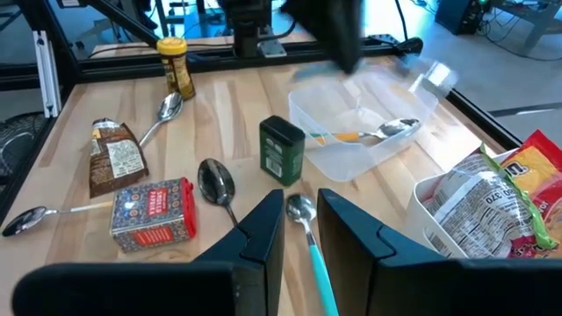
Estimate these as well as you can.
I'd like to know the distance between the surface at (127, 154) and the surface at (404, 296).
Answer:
Approx. 44.5 cm
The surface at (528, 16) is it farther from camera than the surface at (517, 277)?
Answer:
Yep
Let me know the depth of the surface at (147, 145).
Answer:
Approx. 45.1 cm
